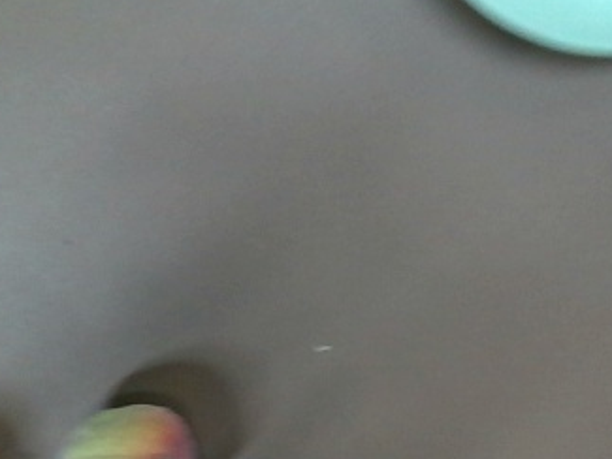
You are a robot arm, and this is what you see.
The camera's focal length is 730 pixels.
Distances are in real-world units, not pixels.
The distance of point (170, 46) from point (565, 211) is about 218 mm.
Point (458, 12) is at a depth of 356 mm.
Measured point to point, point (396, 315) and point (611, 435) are 159 mm apart.
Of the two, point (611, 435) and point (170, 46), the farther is point (611, 435).
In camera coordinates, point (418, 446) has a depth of 429 mm.
